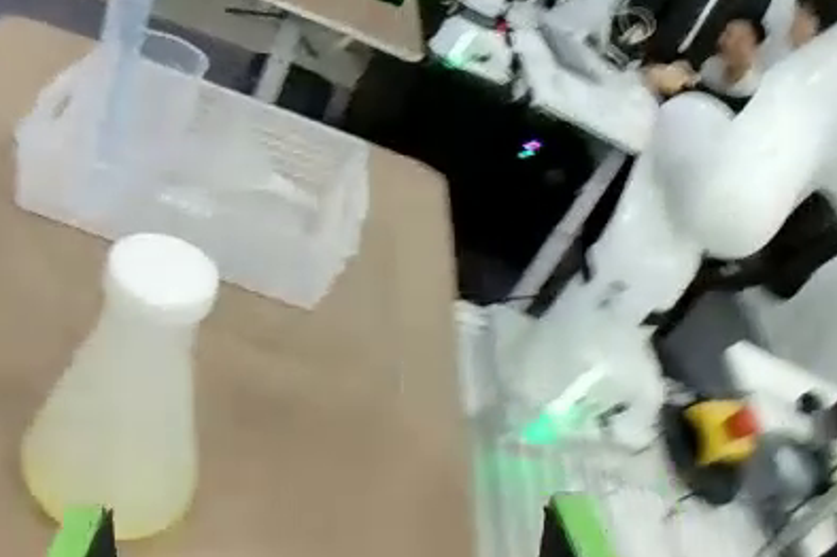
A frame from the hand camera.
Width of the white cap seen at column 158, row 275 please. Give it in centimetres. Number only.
5
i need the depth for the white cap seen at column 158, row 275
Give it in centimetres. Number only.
35
